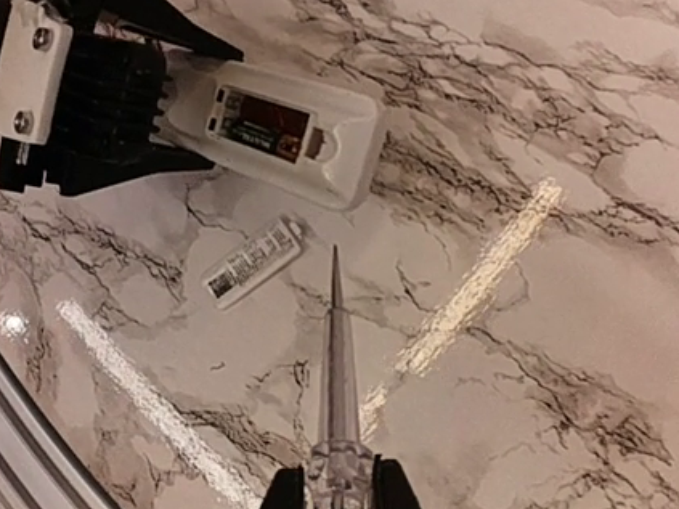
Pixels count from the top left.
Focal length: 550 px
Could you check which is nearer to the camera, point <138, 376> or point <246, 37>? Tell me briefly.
Point <138, 376> is nearer the lens.
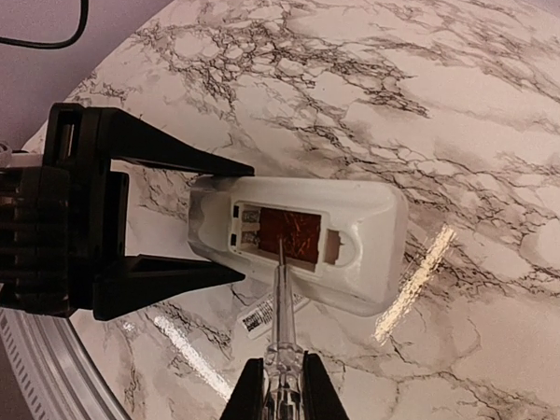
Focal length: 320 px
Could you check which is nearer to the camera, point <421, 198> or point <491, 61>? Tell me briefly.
Point <421, 198> is nearer the lens.
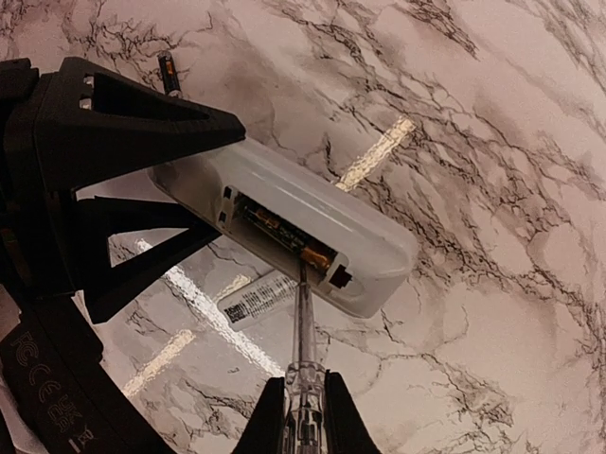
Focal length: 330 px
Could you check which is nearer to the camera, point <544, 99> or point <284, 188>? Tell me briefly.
Point <284, 188> is nearer the lens.
